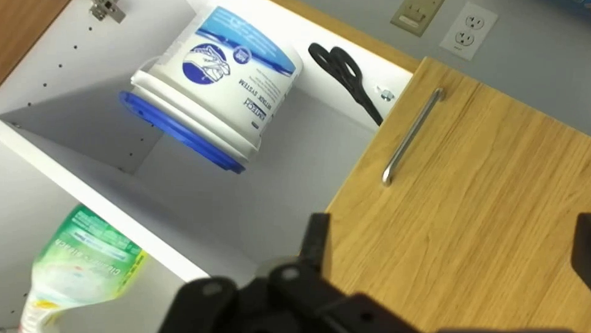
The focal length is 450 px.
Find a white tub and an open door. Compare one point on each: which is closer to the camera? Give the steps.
White tub: pixel (224, 79), depth ≈ 58.5 cm
Open door: pixel (16, 5), depth ≈ 51.7 cm
Depths: 51.7 < 58.5
Answer: open door
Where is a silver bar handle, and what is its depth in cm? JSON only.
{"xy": [410, 136], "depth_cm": 40.8}
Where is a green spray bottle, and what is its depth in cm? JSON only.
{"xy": [87, 257], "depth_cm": 57.3}
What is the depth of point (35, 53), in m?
0.566
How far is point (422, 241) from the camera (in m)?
0.412
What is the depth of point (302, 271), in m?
0.115
